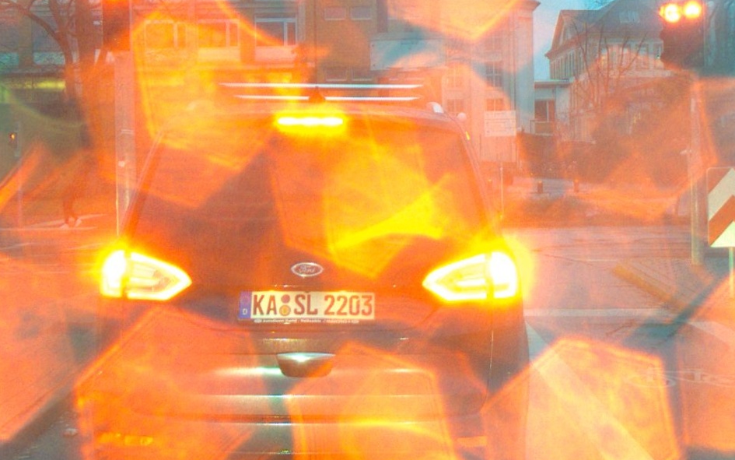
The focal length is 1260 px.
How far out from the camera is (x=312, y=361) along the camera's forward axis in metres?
4.72

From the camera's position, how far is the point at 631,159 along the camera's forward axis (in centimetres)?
1252

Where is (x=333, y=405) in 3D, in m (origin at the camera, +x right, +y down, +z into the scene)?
(-0.12, 0.61, 4.67)

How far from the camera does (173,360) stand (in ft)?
15.4

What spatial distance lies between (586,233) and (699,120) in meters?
1.56

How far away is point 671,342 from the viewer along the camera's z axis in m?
12.5

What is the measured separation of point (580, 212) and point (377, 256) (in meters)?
8.11

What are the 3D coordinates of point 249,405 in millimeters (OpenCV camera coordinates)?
(-435, 611, 4682)

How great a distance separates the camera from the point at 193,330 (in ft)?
15.4

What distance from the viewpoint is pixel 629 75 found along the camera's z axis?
12.5 metres

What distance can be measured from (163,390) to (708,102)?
8.92 metres

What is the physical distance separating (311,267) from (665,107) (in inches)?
333

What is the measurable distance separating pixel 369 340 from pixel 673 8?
8572mm

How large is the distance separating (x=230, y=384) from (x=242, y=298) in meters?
0.30

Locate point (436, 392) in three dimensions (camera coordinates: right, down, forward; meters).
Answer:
(0.26, 0.57, 4.70)

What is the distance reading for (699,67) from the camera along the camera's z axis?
12.3 meters

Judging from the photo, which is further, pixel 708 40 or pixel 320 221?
pixel 708 40

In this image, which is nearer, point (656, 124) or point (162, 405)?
point (162, 405)

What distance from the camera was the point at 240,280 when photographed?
4.72 m

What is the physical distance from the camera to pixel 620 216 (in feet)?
41.4
